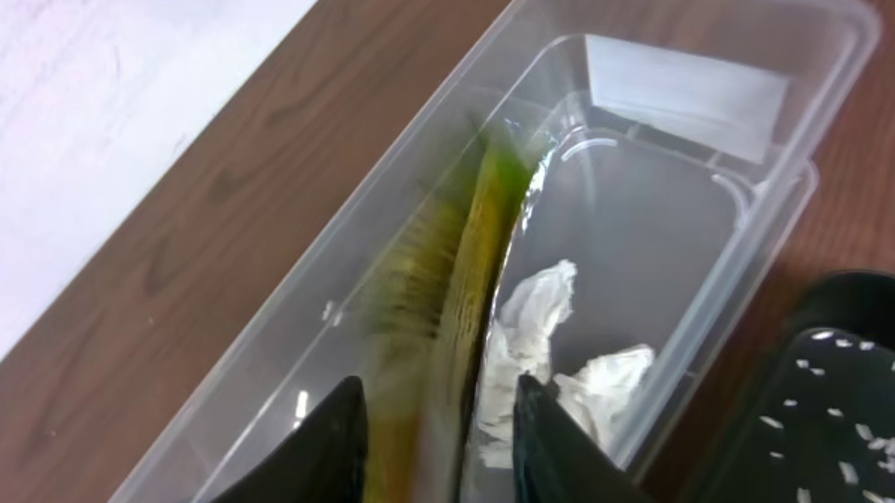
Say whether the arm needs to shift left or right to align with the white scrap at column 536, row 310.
Right.
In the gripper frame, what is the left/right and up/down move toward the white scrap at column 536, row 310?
Right: 5.0 cm, then down: 5.9 cm.
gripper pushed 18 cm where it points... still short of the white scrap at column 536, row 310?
No.
